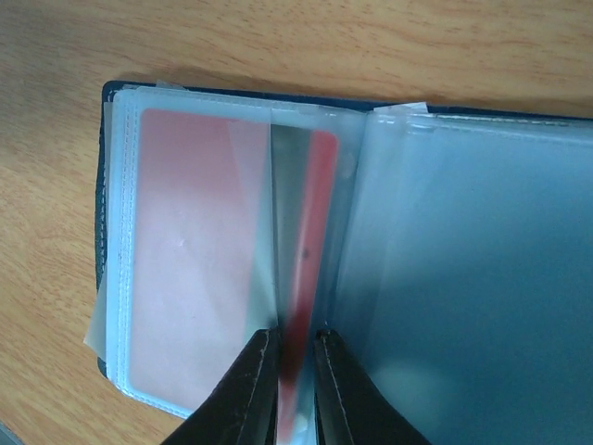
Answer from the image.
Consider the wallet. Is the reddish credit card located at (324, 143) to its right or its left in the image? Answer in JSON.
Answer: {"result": "left"}
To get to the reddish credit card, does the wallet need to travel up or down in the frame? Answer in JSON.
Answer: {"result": "up"}
